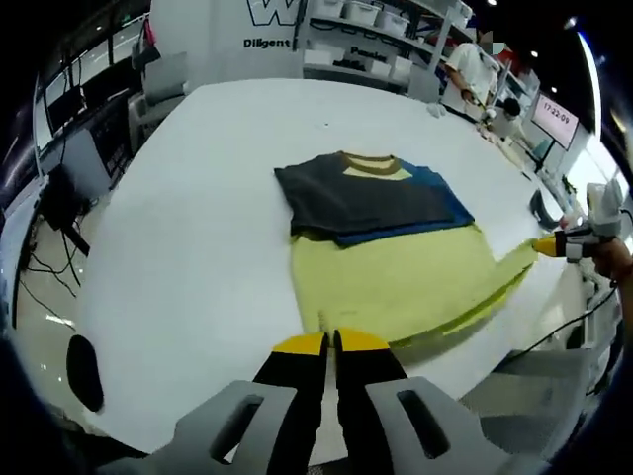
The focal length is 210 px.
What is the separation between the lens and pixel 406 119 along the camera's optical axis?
25.44 inches

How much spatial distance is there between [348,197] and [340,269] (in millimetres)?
119

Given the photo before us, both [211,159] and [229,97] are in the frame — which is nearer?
[211,159]

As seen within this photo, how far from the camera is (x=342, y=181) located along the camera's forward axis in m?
0.332

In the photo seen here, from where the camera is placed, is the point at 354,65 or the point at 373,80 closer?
the point at 354,65

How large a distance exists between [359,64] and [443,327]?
96.66 inches

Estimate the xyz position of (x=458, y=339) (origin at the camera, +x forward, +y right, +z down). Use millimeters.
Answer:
(204, 176, 132)

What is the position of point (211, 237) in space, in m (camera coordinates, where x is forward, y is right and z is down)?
(0.240, -0.140, 0.001)

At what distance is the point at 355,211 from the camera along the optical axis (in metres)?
0.293

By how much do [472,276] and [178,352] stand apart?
40.5cm

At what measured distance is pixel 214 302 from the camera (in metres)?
0.195

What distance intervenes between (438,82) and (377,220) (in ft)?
8.669

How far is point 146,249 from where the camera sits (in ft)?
0.691

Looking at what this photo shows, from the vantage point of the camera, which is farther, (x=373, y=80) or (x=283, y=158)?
(x=373, y=80)

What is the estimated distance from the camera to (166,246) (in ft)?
0.722

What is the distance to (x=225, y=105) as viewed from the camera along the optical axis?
0.509 m

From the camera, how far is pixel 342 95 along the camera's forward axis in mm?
690

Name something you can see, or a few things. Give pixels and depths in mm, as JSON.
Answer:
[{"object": "garment", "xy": [381, 242], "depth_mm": 276}]
